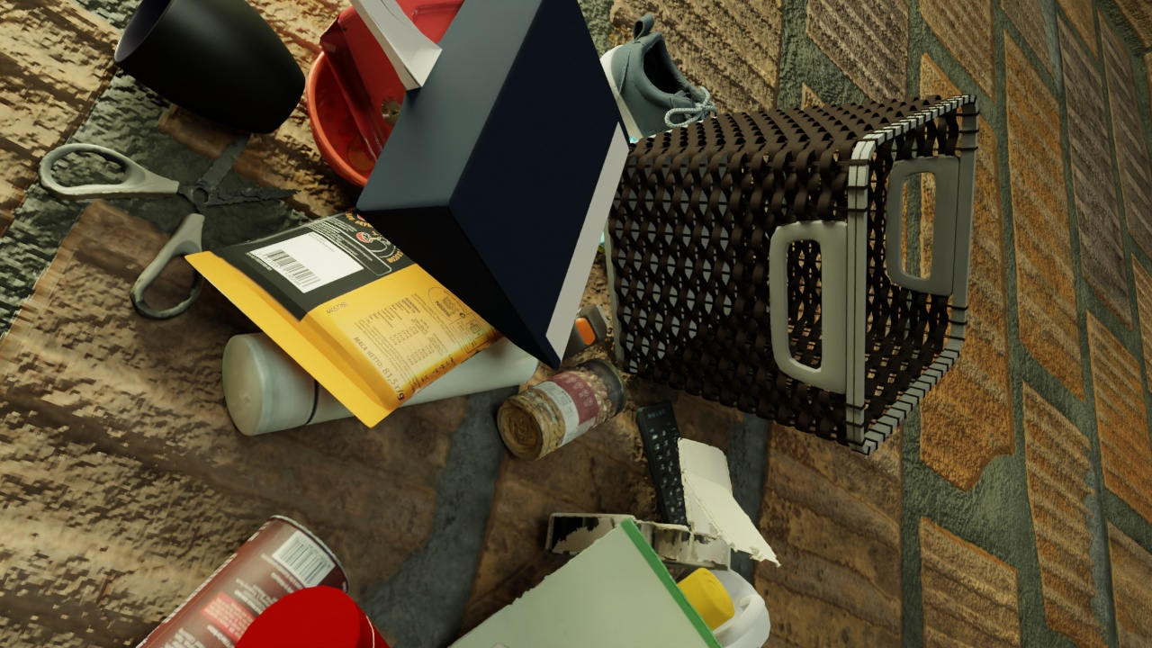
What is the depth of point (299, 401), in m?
0.56
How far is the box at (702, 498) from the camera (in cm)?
66.9
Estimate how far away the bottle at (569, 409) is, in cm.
69.9
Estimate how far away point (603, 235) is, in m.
0.81
